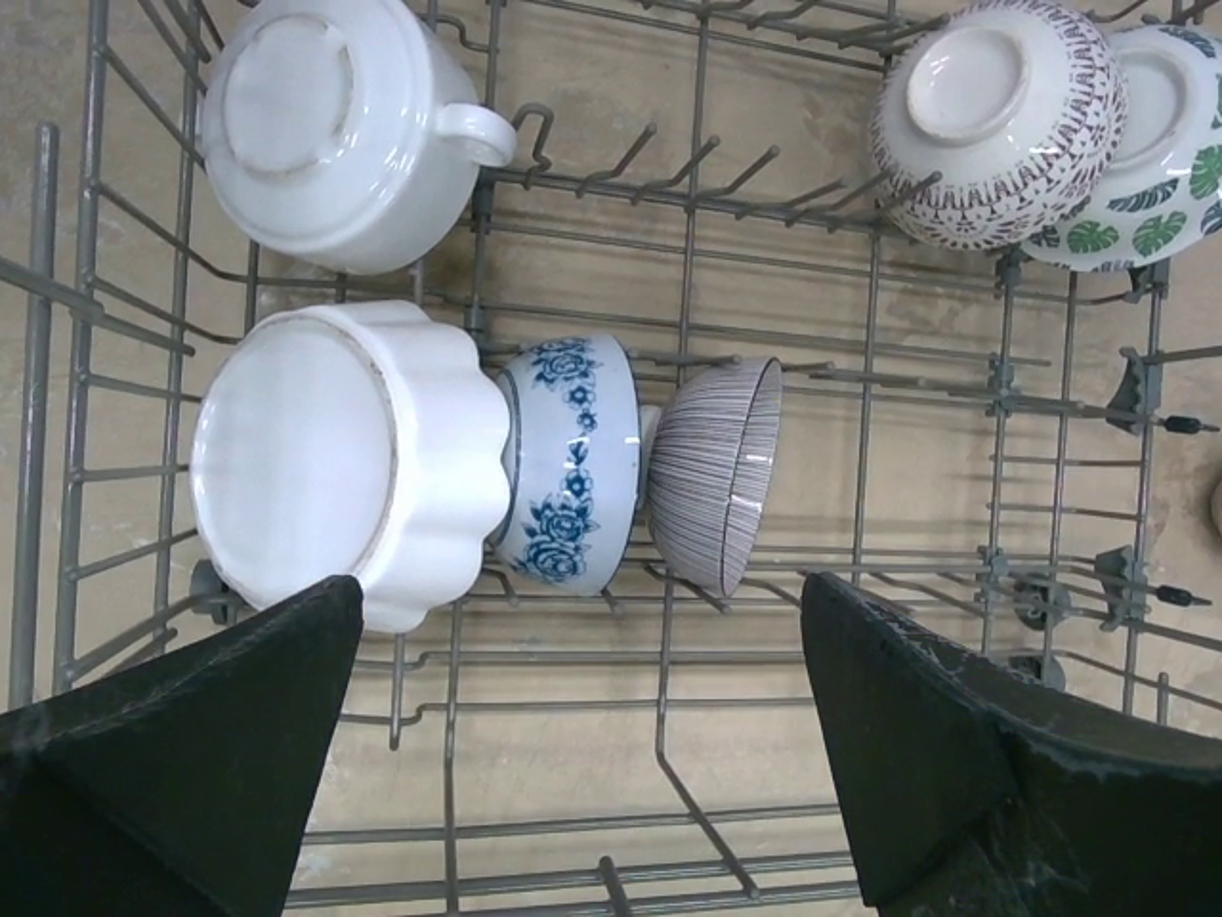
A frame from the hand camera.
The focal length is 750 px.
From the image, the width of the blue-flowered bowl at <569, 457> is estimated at 5.2 cm.
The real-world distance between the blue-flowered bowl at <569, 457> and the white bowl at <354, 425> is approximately 7.8 cm.
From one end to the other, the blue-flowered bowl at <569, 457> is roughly 10.0 cm.
